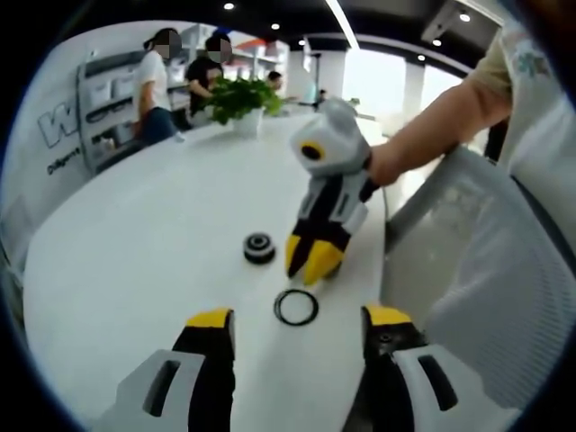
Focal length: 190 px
Input: Say the depth of the spot at (265, 247). Measure in cm.
Output: 24.0 centimeters
Input: how far away is the spot at (459, 220) from the camera in this shot
Measure in cm.
Output: 18.9 centimeters
Input: Figure out whether the spot at (381, 222) or the spot at (438, 139) is nearer the camera.
Output: the spot at (438, 139)
